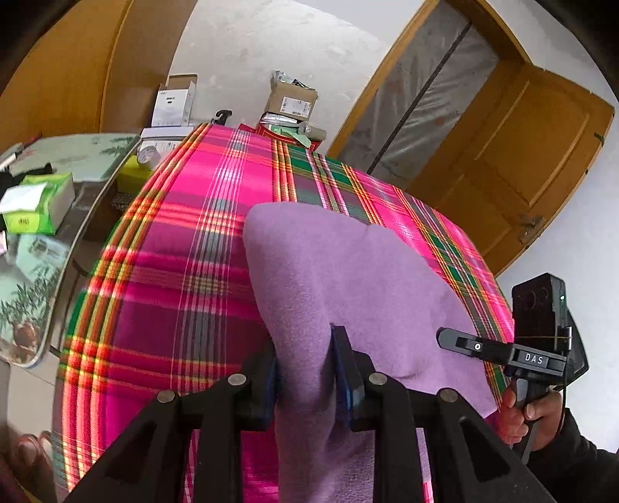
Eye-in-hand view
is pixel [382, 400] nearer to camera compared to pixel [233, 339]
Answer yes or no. yes
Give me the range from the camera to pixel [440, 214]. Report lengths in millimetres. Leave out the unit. 540
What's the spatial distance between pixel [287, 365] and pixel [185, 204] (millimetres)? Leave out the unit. 172
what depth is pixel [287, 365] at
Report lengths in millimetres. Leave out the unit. 93
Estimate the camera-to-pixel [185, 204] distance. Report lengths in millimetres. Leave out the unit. 189
